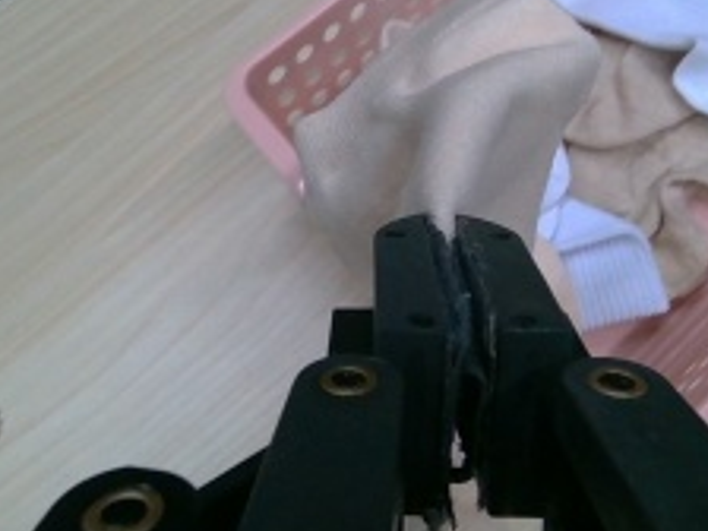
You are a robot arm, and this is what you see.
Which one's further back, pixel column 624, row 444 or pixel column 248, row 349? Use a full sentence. Seen from the camera, of pixel column 624, row 444 and pixel column 248, row 349 the further one is pixel column 248, row 349.
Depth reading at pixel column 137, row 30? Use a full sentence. Pixel column 137, row 30 appears at a camera distance of 0.393 meters.
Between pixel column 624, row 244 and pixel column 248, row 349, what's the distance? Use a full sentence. Pixel column 248, row 349 lies at a distance from pixel column 624, row 244 of about 0.174 meters.
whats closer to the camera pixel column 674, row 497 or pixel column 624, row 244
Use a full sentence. Of pixel column 674, row 497 and pixel column 624, row 244, nearest the camera position is pixel column 674, row 497.
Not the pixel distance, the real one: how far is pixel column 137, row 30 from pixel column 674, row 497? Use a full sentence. From pixel column 137, row 30 to pixel column 674, row 497 it is 0.400 meters.
